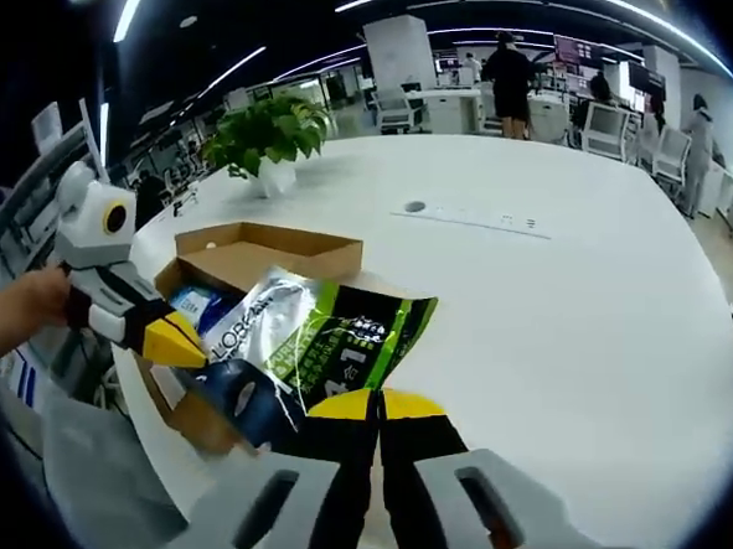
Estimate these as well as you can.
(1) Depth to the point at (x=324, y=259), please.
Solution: About 273 mm.
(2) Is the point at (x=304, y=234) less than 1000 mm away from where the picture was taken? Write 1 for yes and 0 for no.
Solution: 1
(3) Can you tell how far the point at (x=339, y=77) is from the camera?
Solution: About 4706 mm.
